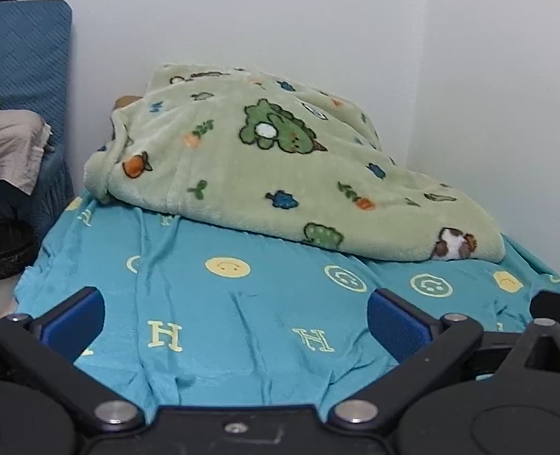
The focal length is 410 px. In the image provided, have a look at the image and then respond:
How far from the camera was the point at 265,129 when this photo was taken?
86.0 centimetres

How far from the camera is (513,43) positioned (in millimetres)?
917

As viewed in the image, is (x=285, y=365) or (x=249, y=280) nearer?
(x=285, y=365)

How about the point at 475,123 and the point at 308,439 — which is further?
the point at 475,123

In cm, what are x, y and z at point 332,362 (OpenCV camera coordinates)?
(6.2, 15.4, 44.4)

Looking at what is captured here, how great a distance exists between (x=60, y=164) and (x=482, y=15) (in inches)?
54.10

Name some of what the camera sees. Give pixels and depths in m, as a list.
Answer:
- sheet (227,314): 0.510 m
- blue-covered chair (8,68): 1.020 m

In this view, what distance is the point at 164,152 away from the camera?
783 millimetres

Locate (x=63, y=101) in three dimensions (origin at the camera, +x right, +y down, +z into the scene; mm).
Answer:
(-689, -398, 1130)

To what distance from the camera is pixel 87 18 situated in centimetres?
111.0

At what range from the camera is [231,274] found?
1.987ft

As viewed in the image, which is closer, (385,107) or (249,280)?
(249,280)

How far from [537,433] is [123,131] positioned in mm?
873

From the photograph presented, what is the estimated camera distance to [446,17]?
3.972 ft

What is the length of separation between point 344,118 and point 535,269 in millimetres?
730

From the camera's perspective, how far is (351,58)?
1.346m

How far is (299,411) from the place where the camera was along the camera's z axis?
0.066 meters

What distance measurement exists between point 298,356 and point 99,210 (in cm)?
51.5
